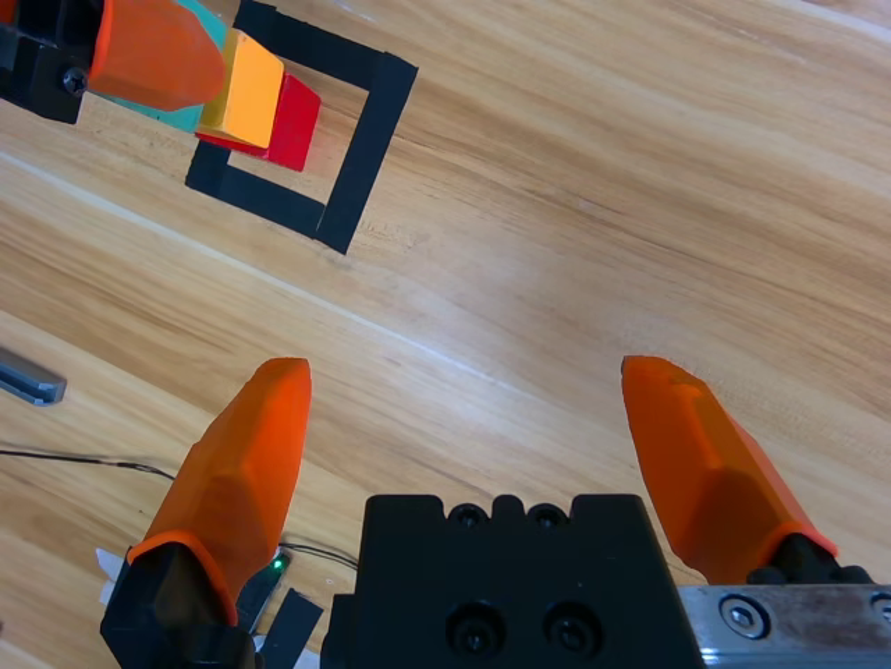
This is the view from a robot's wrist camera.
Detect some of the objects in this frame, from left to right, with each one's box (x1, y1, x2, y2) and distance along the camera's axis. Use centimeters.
1. gray metal bar: [0, 348, 67, 406], 32.7 cm
2. teal block: [103, 0, 228, 134], 19.3 cm
3. black tape square: [185, 0, 418, 254], 27.8 cm
4. red block: [196, 72, 320, 171], 26.5 cm
5. yellow block: [198, 29, 284, 148], 22.3 cm
6. gray metal bar: [679, 585, 891, 669], 7.1 cm

